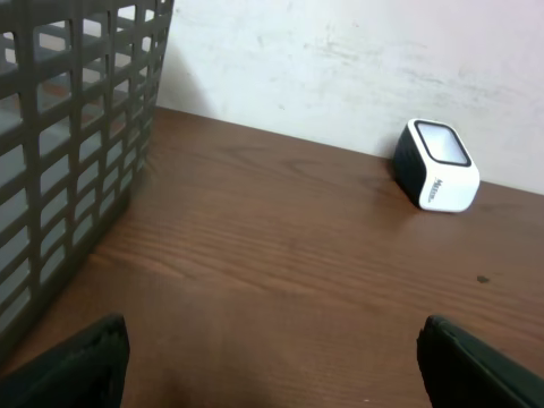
The white barcode scanner located at (435, 170) sits 447 millimetres from the gripper's fingertips.
